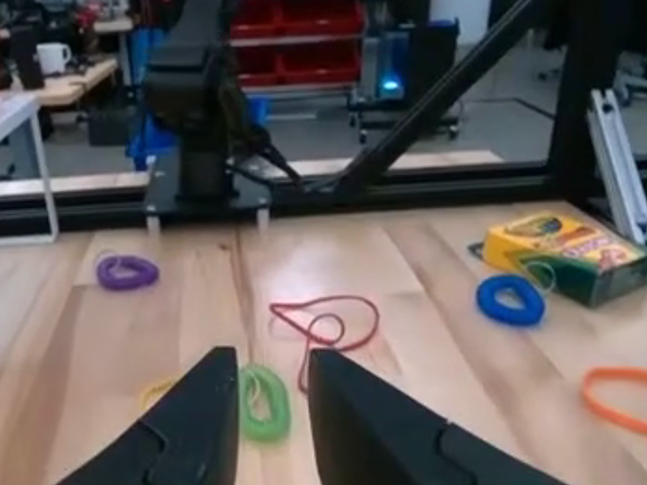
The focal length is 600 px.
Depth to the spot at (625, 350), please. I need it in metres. About 0.408 metres
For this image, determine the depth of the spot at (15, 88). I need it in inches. About 67.4 inches
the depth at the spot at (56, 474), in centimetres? About 28.6 centimetres
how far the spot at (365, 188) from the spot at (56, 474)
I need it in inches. About 16.3 inches
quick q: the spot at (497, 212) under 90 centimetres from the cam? Yes
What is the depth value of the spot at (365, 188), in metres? About 0.620 metres
